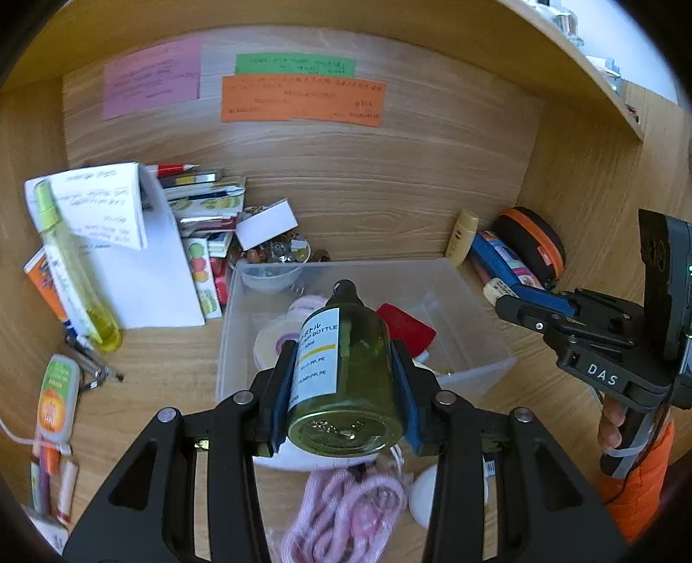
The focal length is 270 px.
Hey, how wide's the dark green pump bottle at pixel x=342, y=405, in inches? Looks like 1.3 in.
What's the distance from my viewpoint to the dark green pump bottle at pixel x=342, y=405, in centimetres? Close to 6.9 cm.
